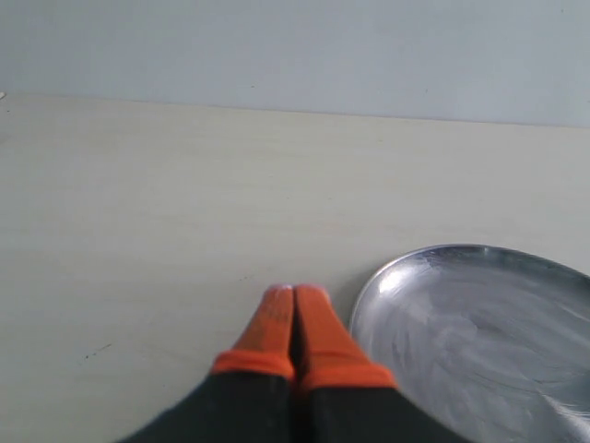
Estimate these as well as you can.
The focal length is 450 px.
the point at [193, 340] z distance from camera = 32.5cm
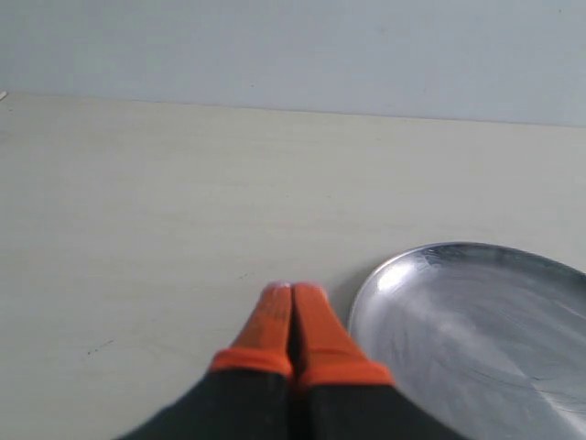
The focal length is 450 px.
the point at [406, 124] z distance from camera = 66.4cm
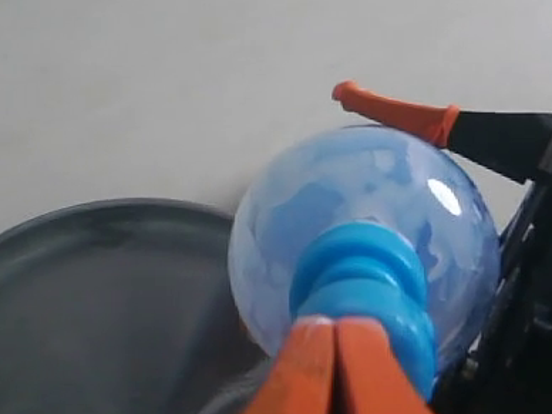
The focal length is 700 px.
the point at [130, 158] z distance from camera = 38.1cm
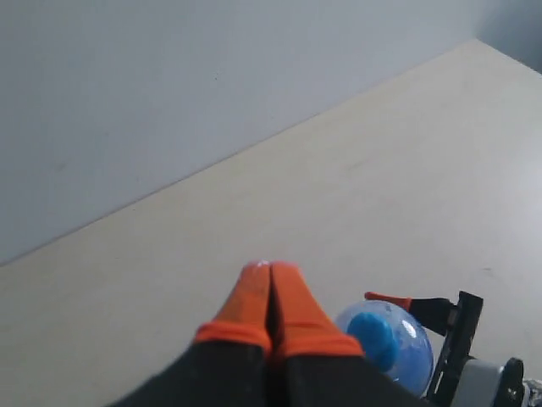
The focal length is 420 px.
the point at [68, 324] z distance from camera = 54.5cm
